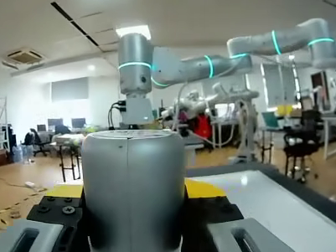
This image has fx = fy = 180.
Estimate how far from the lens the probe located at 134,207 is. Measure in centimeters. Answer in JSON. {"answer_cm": 7.1}
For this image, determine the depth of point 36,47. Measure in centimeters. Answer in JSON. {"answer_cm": 263.8}
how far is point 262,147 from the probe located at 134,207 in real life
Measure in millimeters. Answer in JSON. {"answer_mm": 2763}
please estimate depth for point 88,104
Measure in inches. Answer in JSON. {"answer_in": 182.5}
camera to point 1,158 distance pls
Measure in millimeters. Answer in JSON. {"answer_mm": 2697}
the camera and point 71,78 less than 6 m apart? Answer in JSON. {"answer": true}
